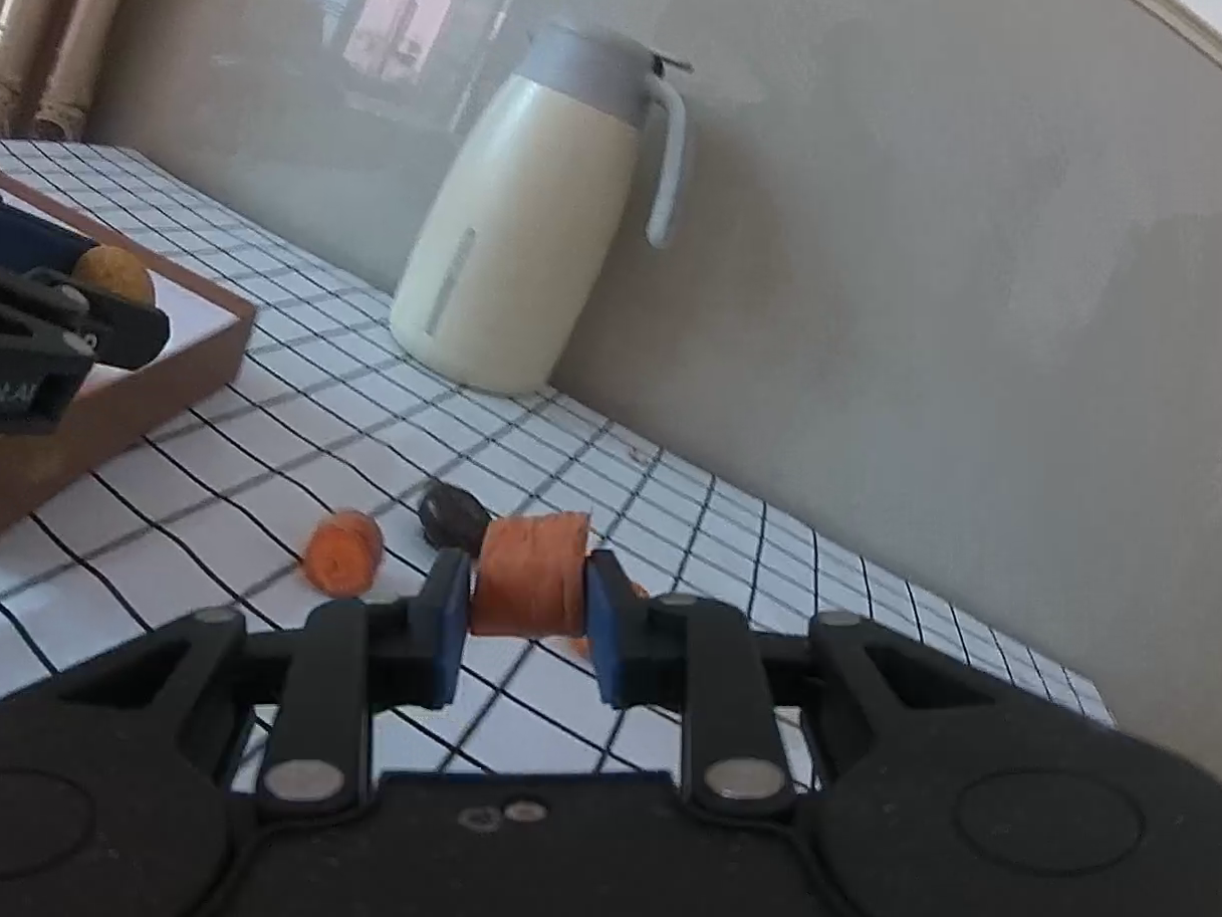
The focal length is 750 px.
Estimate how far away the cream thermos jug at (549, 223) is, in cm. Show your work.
True size ≈ 26.6 cm
Endpoints: (469, 383), (640, 43)
Size in pixels = √((640 − 469)² + (383 − 43)²) = 381 px
Distance = focal length × true size / size in pixels = 750 × 26.6 / 381 = 52.4 cm
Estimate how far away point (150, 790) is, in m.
0.05
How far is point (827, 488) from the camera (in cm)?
57.3
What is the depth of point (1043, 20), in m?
0.45
